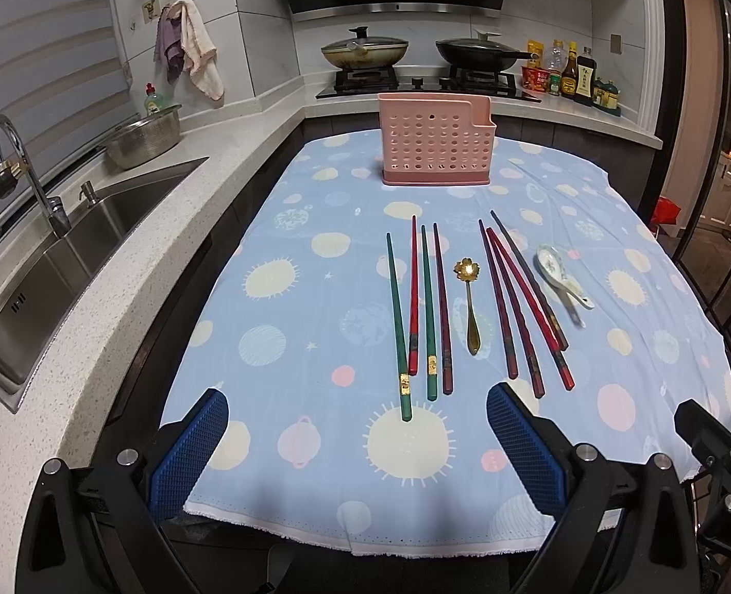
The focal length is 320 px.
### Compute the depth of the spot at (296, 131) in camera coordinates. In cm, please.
Maybe 78.8 centimeters.

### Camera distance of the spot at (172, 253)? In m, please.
It's 0.322 meters away.

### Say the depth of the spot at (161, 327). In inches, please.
11.8 inches or so.

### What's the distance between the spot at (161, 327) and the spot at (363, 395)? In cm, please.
approx 23.5 centimeters

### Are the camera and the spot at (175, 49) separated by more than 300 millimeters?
yes

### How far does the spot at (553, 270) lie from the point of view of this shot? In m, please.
Its depth is about 0.327 meters.

